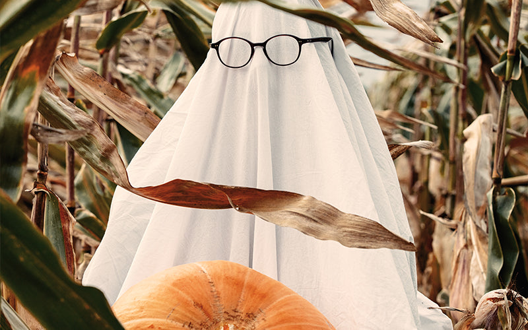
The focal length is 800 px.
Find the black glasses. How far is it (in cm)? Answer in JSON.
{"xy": [270, 47], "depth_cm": 109.9}
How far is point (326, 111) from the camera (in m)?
1.041
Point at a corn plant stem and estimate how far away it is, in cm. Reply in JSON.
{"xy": [67, 146], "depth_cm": 139.6}
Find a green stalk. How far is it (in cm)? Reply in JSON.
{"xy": [40, 179], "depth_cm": 107.1}
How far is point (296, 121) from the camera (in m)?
1.071
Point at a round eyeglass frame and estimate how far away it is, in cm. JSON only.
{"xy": [263, 47], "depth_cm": 109.2}
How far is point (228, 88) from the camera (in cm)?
110.2
